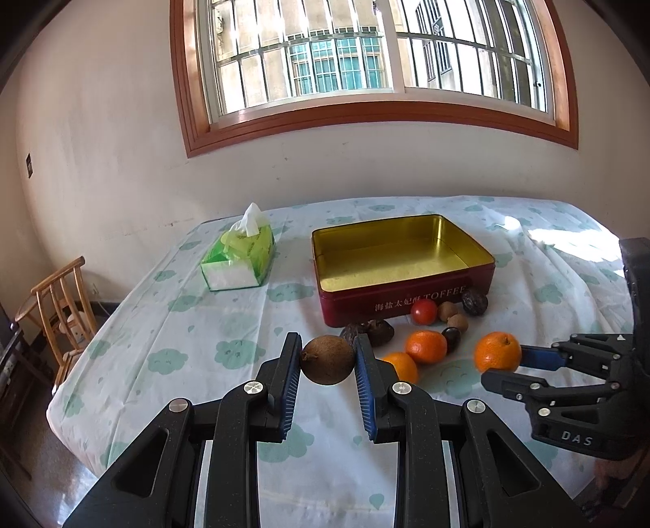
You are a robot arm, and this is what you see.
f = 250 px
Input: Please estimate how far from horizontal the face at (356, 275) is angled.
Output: 1 deg.
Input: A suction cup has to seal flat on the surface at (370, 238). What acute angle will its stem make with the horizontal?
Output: 3 deg.
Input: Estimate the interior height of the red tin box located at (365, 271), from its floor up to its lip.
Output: 4.7cm.
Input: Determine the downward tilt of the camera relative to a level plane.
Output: 31 deg.
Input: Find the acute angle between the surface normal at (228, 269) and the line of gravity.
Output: 82 deg.
